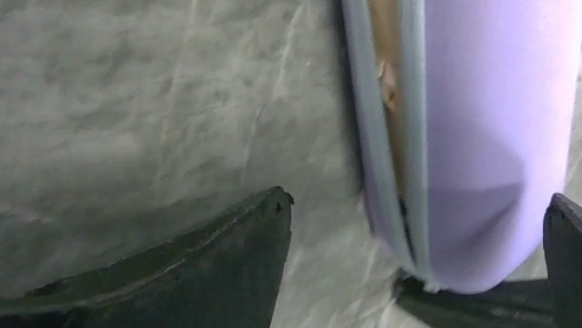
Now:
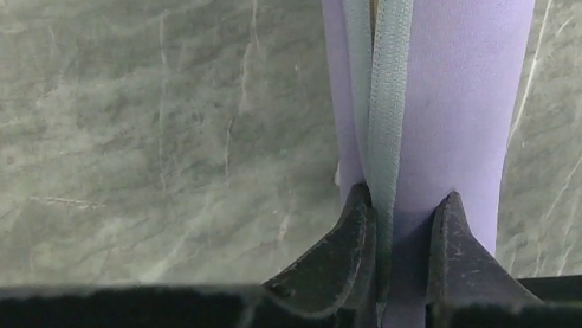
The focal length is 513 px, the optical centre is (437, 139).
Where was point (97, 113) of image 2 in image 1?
[83, 63]
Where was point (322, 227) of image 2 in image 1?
[334, 266]
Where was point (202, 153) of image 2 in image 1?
[217, 149]
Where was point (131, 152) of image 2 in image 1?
[121, 135]
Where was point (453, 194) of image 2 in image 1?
moved
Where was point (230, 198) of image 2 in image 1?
hidden
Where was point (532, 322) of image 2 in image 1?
on the gripper
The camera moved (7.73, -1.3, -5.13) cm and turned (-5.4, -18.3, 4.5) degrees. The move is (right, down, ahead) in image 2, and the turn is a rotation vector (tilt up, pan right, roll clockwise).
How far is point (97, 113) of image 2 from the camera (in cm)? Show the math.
Same point in image 1: (83, 63)
Lens distortion: small
Corrected for the turn = (83, 63) rotated by (5.4, 18.3, -4.5) degrees = (278, 46)
Disparity in x = 278 - 97 = 181 px
Pixels from centre = 278 - 437 = -159 px
Depth = (focal length * move right - pixels from centre * move ahead) / disparity = (513 * 7.73 - (-159) * (-5.13)) / 181 = (3965.49 - 815.67) / 181 = 3149.82 / 181 = 17.4 cm
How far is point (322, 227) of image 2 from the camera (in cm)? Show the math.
Same point in image 1: (334, 266)
Lens distortion: small
Corrected for the turn = (334, 266) rotated by (5.4, 18.3, -4.5) degrees = (508, 215)
Disparity in x = 508 - 322 = 186 px
Pixels from centre = 508 - 437 = 71 px
Depth = (focal length * move right - pixels from centre * move ahead) / disparity = (513 * 7.73 - 71 * (-5.13)) / 186 = (3965.49 - (-364.23)) / 186 = 4329.72 / 186 = 23.3 cm
